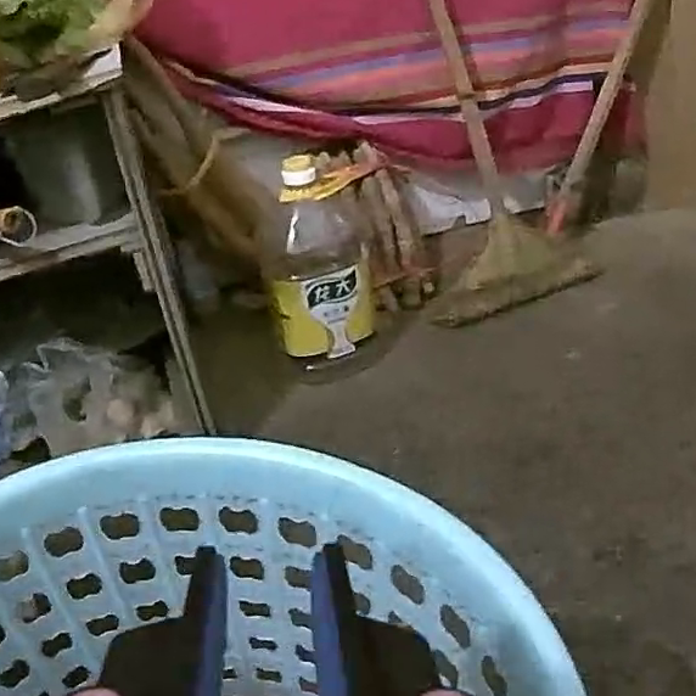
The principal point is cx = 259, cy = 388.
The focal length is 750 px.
in camera coordinates (x right, y down, z forward), what is the position of the oil bottle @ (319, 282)? use cm. -> (7.9, -12.8, 108.9)
